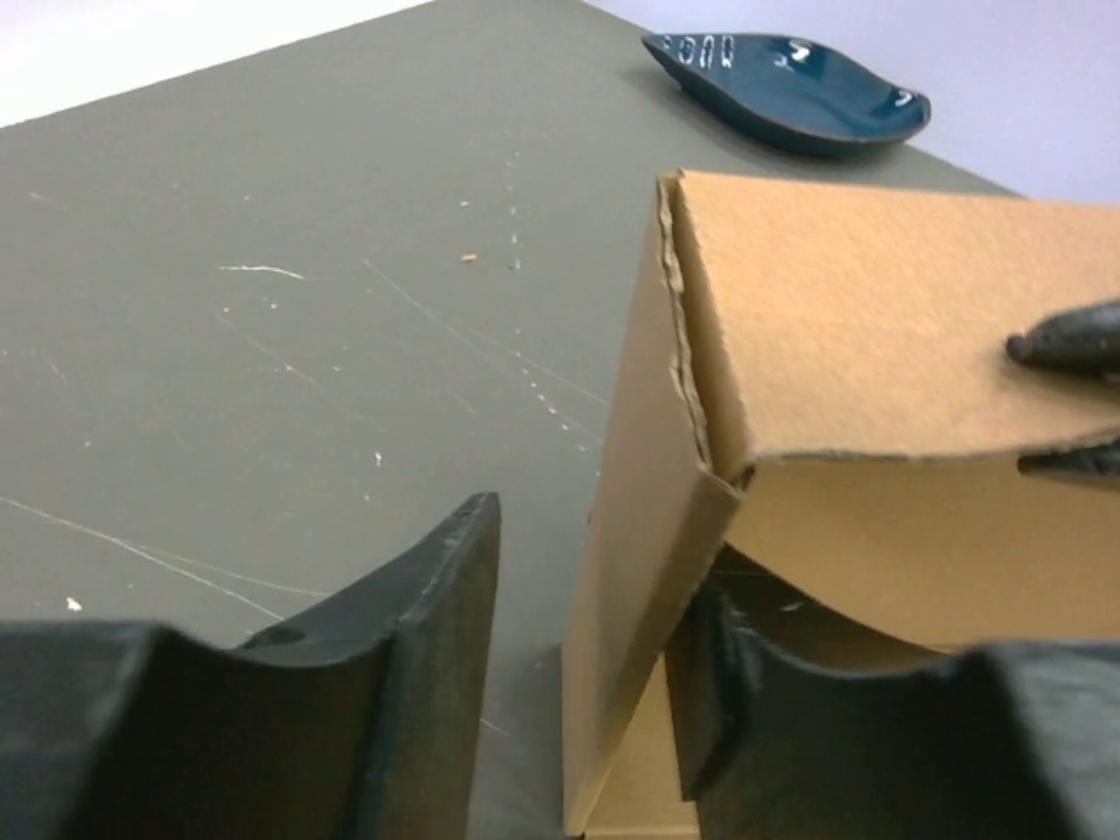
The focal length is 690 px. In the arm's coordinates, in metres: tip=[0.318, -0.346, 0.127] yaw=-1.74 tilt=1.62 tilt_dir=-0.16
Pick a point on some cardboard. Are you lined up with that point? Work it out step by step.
Cardboard: pixel (823, 412)
Spot straight below the gripper: (536, 695)
Gap right in the image ≈ 0.020 m
Gap up in the image ≈ -0.034 m (as if seen from straight overhead; perspective puts the point's pixel above the landing spot)
Image right, in the arm's axes = (cos(yaw), sin(yaw)) = (cos(-1.74), sin(-1.74)) = (-0.168, -0.986)
Image up, in the arm's axes = (-sin(yaw), cos(yaw)) = (0.986, -0.168)
Move = gap right * image right + gap up * image up = 0.020 * (-0.168, -0.986) + (-0.034) * (0.986, -0.168) = (-0.037, -0.014) m
New position = tip + move = (0.318, -0.346) + (-0.037, -0.014) = (0.281, -0.360) m
Length of the move = sqrt((-0.037)^2 + (-0.014)^2) = 0.040 m
Lined up (within 0.02 m)? 0.040 >= 0.02, so no
